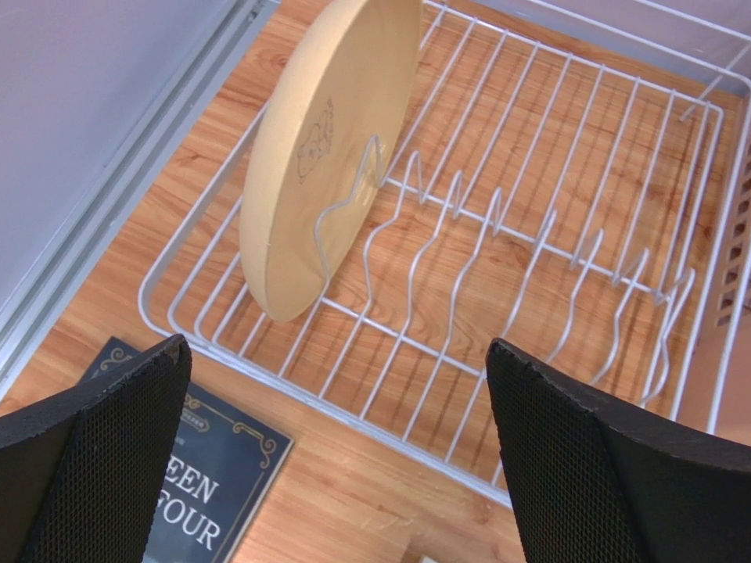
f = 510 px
The distance from the camera to the dish rack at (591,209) comes out to 40.1 cm.
Right now, the blue book is 19.7 cm from the gripper tips.
The Euclidean distance from the gripper fingertips to the tan plate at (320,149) is 15.0 cm.
Taken left-right from the claw, the dish rack is located 19.9 cm to the right.
